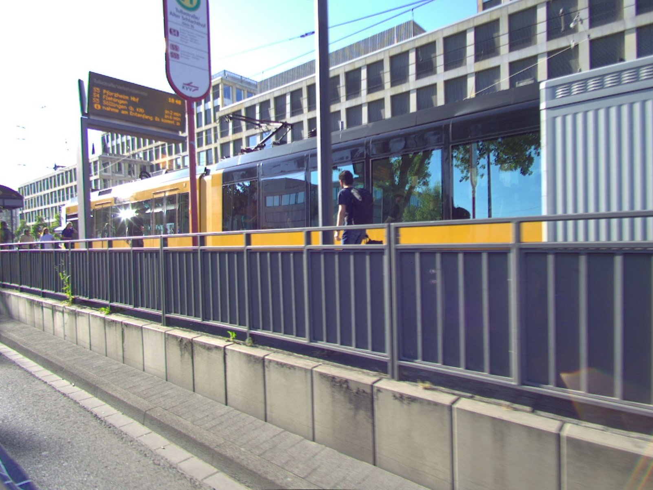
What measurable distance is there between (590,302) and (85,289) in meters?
5.96

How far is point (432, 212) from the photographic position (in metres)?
7.52

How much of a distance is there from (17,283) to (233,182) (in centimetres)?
525

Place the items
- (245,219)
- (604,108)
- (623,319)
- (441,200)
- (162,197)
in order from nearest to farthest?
(623,319) → (604,108) → (441,200) → (245,219) → (162,197)

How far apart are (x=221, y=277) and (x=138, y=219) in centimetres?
971

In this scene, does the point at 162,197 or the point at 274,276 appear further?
the point at 162,197

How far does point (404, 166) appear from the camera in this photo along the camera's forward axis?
34.2 ft

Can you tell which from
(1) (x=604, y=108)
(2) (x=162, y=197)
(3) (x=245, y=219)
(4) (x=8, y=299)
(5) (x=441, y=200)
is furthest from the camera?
(2) (x=162, y=197)

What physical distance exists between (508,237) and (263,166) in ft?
19.5

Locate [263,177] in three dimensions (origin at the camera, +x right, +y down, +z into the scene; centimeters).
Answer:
(-159, -164, 1018)

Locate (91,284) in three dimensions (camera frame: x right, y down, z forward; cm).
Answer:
(-328, 54, 558)

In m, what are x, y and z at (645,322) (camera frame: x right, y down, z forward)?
(1.35, 0.32, 1.76)

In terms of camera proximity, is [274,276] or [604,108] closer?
[604,108]

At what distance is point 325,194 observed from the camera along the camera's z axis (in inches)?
119

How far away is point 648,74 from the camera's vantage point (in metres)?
1.98

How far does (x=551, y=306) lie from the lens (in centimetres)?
199

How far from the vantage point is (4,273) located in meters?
8.67

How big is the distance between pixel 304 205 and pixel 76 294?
482 cm

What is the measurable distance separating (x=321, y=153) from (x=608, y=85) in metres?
1.66

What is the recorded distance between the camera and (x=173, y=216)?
41.9 feet

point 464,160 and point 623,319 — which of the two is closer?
point 623,319

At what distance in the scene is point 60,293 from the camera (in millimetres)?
6436

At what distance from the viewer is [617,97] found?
2046mm
